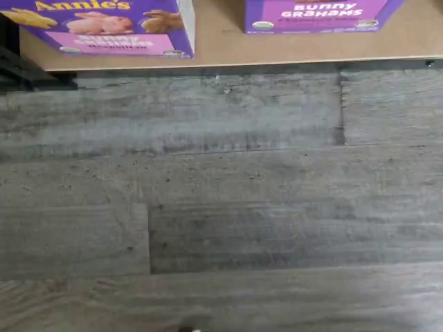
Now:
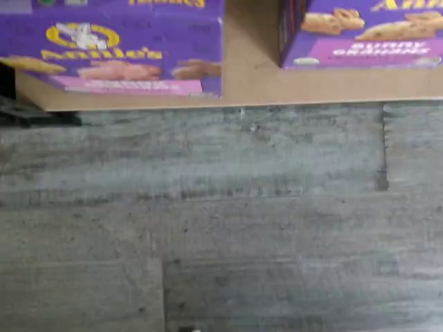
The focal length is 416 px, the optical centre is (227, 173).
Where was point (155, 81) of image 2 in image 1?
[130, 35]
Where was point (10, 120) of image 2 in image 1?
[16, 82]
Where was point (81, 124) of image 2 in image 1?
[77, 87]
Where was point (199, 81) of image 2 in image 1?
[167, 36]
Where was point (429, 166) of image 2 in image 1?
[381, 123]
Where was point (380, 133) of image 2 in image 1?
[338, 95]
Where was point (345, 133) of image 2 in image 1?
[307, 95]
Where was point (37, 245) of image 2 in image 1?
[39, 193]
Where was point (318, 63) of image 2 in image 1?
[272, 26]
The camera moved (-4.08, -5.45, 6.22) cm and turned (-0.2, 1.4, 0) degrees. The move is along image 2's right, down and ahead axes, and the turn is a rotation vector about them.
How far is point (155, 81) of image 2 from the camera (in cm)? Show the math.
Match in image 1: (130, 35)
Lens distortion: small
Corrected for the turn = (130, 35) rotated by (0.2, -1.4, 0) degrees = (119, 33)
Parallax in y = 33 - 81 = -48 px
Pixels from centre = 33 - 173 = -140 px
Depth = (focal length * move down - pixels from centre * move ahead) / parallax = (416 * (-5.45) - (-140) * 6.22) / (-48) = (-2267.2 - (-870.8)) / (-48) = -1396.4 / (-48) = 29.1 cm
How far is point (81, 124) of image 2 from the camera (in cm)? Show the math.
Match in image 1: (77, 87)
Lens distortion: small
Corrected for the turn = (77, 87) rotated by (0.2, -1.4, 0) degrees = (65, 85)
Parallax in y = 85 - 124 = -39 px
Pixels from centre = 85 - 173 = -88 px
Depth = (focal length * move down - pixels from centre * move ahead) / parallax = (416 * (-5.45) - (-88) * 6.22) / (-39) = (-2267.2 - (-547.36)) / (-39) = -1719.84 / (-39) = 44.1 cm
